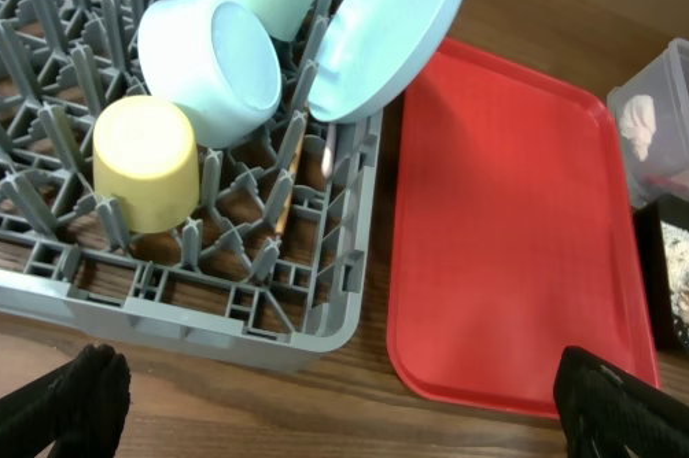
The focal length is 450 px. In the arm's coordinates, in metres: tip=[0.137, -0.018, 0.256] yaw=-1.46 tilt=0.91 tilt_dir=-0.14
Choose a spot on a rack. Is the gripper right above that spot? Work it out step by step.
Rack: pixel (177, 313)
Spot straight below the gripper: (231, 394)
Offset right in the image ≈ -0.042 m
Offset up in the image ≈ 0.040 m
Image right, in the arm's axes = (cos(yaw), sin(yaw)) = (cos(-1.46), sin(-1.46)) = (0.111, -0.994)
Image up, in the arm's axes = (-sin(yaw), cos(yaw)) = (0.994, 0.111)
Move = offset right * image right + offset up * image up = -0.042 * (0.111, -0.994) + 0.040 * (0.994, 0.111) = (0.035, 0.046) m
Target = tip + move = (0.137, -0.018) + (0.035, 0.046) = (0.172, 0.028) m
Length of the move = sqrt(0.035^2 + 0.046^2) = 0.058 m
Lined up (within 0.02 m)? 0.058 >= 0.02, so no
